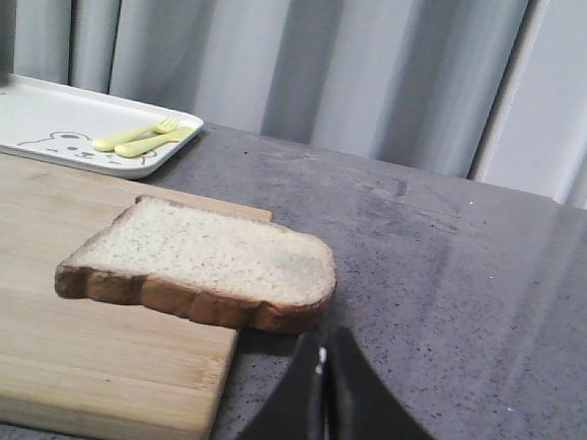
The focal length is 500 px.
What advance is still needed to bring the fingertips level with the bread located at (210, 268)? Reply in plain English.
Answer: The remaining forward travel before the fingers are even with the bread located at (210, 268) is 5.9 inches.
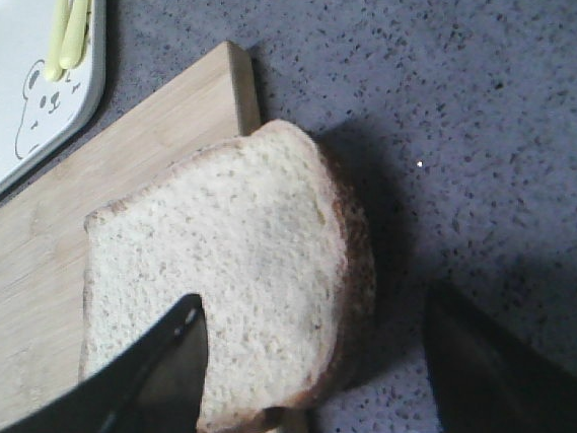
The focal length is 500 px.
What advance is still needed to bring the fingertips level with the bread located at (253, 224)? Reply in plain English.
Answer: The remaining forward travel before the fingers are even with the bread located at (253, 224) is 2.4 inches.
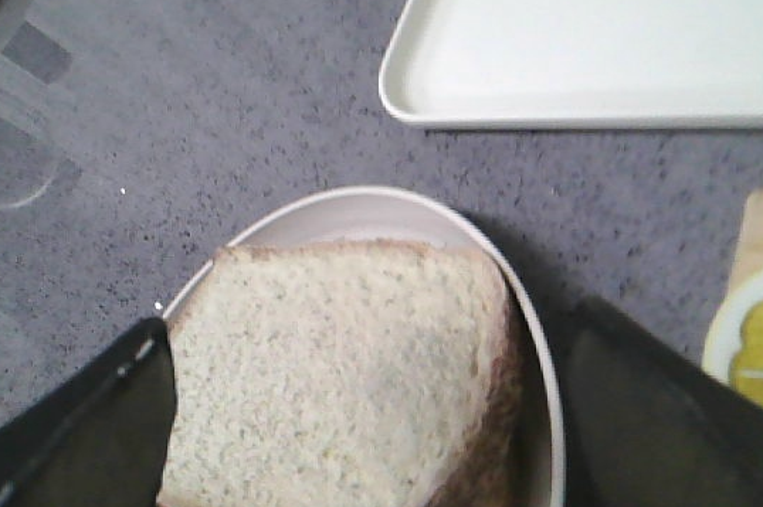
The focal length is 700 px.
What advance is still needed to bring the fingertips level with the bread located at (346, 370)? Reply in plain English.
Answer: The remaining forward travel before the fingers are even with the bread located at (346, 370) is 2.9 inches.
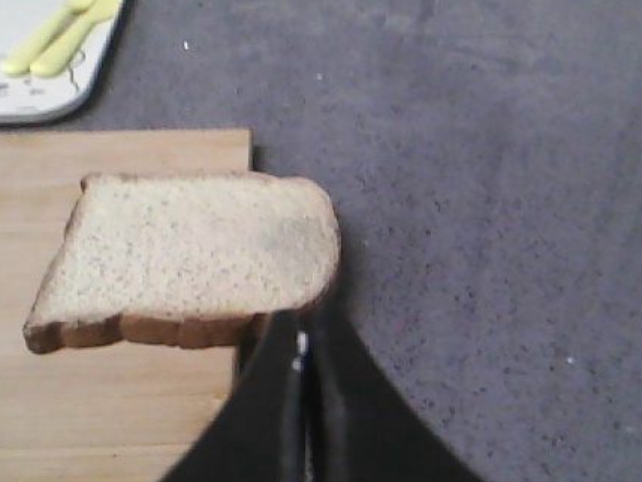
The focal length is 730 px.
What advance is still needed to bring the fingertips level with the bread located at (183, 261)? Reply in plain English.
Answer: The remaining forward travel before the fingers are even with the bread located at (183, 261) is 8.4 inches.
